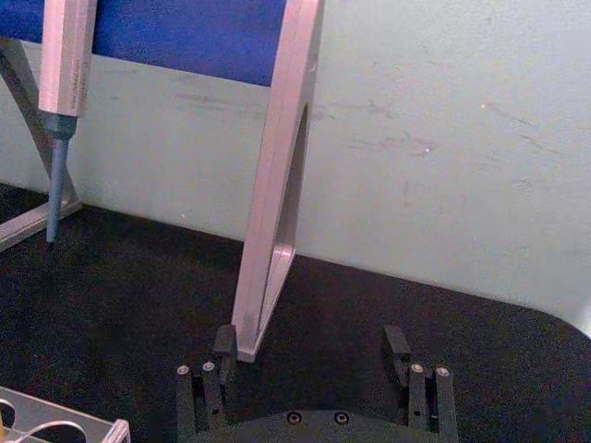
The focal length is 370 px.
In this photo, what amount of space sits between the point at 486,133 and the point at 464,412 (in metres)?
0.25

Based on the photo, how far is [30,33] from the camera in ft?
0.88

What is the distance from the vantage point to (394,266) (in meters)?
0.43

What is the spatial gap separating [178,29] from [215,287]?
0.763 ft

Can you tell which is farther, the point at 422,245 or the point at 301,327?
the point at 422,245

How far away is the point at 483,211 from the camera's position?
386mm

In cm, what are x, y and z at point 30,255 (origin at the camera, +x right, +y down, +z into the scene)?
(-26.9, 3.4, 36.8)

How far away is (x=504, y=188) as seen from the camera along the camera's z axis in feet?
1.22

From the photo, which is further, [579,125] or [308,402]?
[579,125]

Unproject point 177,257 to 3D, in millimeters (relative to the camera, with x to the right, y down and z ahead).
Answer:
(-128, 39, 403)

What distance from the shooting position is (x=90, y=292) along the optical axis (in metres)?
0.33

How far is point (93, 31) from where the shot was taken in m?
0.25

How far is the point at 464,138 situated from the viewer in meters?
0.36

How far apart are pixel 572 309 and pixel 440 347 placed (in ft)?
0.65

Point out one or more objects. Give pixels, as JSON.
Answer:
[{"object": "rack", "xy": [54, 424]}]

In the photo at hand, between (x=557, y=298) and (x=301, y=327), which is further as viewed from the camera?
(x=557, y=298)

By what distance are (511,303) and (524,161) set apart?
0.17m

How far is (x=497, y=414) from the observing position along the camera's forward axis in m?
0.28
